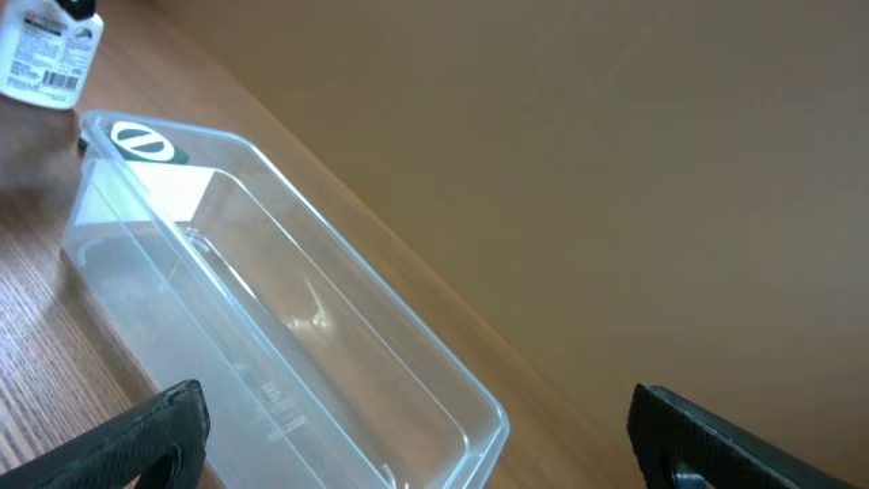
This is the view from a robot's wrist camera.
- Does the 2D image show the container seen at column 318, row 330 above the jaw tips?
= yes
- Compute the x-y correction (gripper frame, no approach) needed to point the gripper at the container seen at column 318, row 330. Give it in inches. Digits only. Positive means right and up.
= (-4.0, -6.3)
